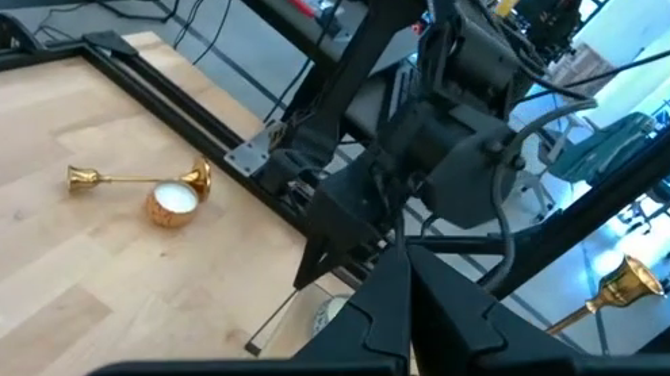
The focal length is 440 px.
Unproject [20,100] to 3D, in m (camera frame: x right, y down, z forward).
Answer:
(-0.415, -0.116, 0.599)

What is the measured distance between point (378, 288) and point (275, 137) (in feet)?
2.075

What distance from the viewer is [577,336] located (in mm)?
2642

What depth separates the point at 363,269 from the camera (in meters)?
0.712

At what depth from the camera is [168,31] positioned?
2593mm

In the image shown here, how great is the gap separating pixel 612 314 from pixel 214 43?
3.357 meters

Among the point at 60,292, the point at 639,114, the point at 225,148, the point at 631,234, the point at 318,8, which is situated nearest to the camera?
the point at 60,292

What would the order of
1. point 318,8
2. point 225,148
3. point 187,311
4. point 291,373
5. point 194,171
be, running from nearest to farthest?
1. point 291,373
2. point 187,311
3. point 194,171
4. point 225,148
5. point 318,8

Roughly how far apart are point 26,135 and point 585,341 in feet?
10.035

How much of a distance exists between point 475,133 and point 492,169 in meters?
0.027

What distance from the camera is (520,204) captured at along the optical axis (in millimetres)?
3605

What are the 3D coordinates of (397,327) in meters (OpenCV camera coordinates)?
(0.010, 0.021, 0.067)

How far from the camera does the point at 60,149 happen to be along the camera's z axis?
582 millimetres

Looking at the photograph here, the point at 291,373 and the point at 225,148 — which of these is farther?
the point at 225,148

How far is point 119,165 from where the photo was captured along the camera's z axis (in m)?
0.616

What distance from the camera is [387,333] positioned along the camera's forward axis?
0.212 ft

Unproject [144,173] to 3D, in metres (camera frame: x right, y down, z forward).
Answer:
(-0.267, -0.020, 0.629)

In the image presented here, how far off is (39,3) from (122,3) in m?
0.474

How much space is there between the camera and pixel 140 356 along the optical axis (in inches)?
18.24

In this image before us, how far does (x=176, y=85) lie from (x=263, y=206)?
0.885ft

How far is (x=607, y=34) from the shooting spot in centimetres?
404.5

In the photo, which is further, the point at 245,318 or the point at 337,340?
the point at 245,318

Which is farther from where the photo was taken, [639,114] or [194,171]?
[639,114]
